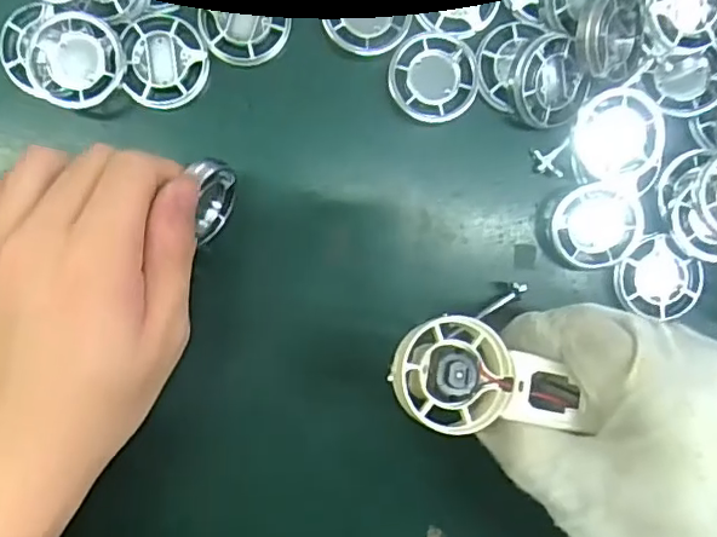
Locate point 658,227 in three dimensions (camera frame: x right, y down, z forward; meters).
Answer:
(0.133, -0.018, 0.306)

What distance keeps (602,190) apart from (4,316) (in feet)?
0.79

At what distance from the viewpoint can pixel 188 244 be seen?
0.841 feet

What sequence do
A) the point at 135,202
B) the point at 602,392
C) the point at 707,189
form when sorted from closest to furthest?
the point at 602,392 < the point at 135,202 < the point at 707,189

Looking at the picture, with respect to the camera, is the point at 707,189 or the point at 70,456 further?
the point at 707,189

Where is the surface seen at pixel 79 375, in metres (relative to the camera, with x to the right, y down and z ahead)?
(-0.093, 0.036, 0.230)

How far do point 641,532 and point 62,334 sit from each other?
19.6 cm

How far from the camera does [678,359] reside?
0.22 m

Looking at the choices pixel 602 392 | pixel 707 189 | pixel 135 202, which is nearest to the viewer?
pixel 602 392

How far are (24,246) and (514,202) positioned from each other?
200 mm

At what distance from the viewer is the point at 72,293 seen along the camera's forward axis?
22.7 centimetres

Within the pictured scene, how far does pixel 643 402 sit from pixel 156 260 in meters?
0.17

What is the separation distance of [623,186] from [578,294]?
51 millimetres

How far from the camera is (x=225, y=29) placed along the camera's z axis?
29.4cm

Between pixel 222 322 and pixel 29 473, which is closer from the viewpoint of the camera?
pixel 29 473

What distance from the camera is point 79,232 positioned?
9.28 inches

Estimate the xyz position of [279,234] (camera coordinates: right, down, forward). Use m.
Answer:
(-0.036, -0.016, 0.311)

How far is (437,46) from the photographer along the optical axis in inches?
11.74

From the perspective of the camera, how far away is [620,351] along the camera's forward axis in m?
0.22

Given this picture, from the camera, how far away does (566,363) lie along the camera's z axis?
23.2 centimetres

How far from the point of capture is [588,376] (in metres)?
0.22

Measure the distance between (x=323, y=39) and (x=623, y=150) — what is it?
0.452 feet

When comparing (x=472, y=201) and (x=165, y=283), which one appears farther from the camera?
(x=472, y=201)
